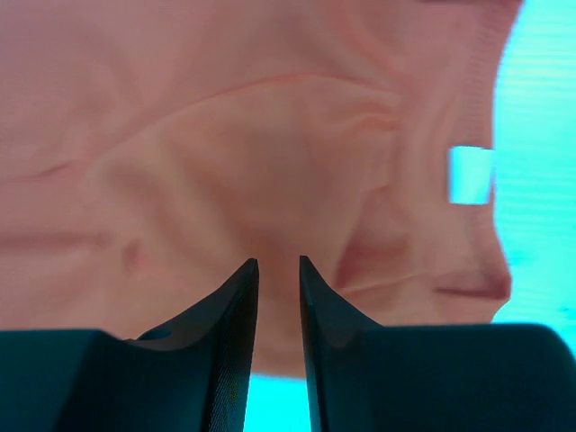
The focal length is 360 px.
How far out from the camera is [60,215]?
0.239 metres

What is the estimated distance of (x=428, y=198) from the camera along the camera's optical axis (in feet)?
0.584

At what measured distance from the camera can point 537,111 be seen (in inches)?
6.17

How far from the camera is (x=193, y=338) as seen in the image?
70mm

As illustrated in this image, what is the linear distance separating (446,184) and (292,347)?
0.432 feet

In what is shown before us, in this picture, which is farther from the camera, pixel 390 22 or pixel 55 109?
pixel 55 109

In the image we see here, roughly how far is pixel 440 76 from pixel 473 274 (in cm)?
9.9

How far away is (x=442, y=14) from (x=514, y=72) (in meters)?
0.041

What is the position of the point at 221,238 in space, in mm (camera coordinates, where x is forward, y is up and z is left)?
(213, -11, 41)

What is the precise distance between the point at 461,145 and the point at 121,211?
201mm

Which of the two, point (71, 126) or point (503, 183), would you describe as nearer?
point (503, 183)

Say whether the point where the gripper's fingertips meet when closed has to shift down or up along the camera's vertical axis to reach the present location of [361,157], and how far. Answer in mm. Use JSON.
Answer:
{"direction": "up", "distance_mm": 51}

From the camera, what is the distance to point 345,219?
192 mm

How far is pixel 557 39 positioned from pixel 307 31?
10.9 cm

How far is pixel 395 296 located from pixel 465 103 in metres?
0.104

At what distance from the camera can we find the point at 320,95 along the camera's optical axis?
0.179m

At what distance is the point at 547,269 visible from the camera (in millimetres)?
172

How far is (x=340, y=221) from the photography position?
19.3 centimetres

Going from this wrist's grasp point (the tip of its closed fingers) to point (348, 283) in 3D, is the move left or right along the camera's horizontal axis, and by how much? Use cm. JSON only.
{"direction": "right", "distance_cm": 3.8}

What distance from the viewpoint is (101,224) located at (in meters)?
0.232

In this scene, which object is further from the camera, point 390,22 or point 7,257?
point 7,257

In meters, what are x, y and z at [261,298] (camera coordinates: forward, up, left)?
(0.218, -0.049, 0.017)

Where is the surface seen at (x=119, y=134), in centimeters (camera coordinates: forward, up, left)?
(21.2, 5.1, 10.3)

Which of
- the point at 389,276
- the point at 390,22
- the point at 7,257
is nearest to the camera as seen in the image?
the point at 390,22

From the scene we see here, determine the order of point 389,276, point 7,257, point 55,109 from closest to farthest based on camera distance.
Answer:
point 389,276, point 55,109, point 7,257

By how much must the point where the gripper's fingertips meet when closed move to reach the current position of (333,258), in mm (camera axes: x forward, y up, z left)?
(50, -3, -30)

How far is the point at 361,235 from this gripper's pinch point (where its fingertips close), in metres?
0.062
